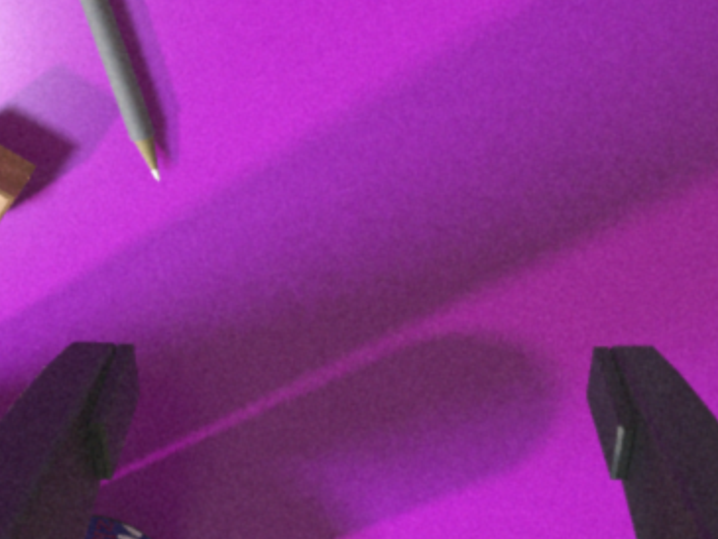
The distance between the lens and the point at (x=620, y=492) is 41.2 cm.
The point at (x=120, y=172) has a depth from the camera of 33.3 cm.
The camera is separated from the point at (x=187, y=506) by 42.0 cm.
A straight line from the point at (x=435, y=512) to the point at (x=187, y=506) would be 10.5 cm long.
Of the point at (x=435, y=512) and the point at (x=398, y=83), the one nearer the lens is the point at (x=398, y=83).
